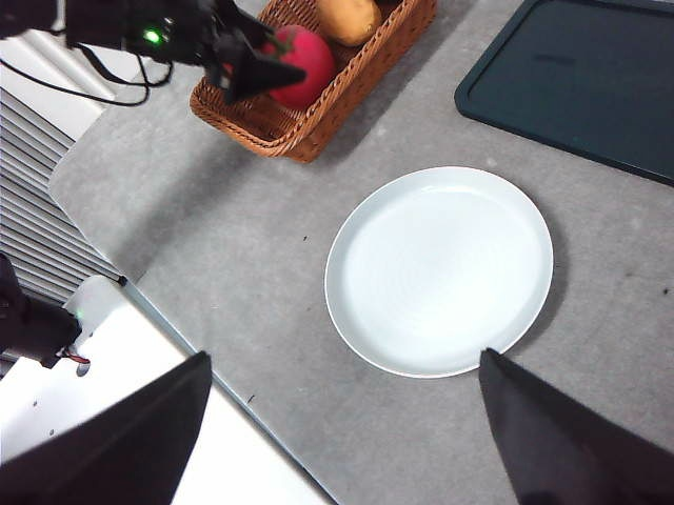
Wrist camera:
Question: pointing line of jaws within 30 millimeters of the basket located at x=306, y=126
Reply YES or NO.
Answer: NO

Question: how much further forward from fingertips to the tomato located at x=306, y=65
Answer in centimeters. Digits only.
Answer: 41.4

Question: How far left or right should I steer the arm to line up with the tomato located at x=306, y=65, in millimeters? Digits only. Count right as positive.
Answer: -39

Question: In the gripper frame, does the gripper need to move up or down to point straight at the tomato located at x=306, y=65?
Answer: up

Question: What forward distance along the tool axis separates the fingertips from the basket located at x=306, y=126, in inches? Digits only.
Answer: 14.3

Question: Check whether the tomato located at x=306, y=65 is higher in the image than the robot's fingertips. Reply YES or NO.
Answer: YES

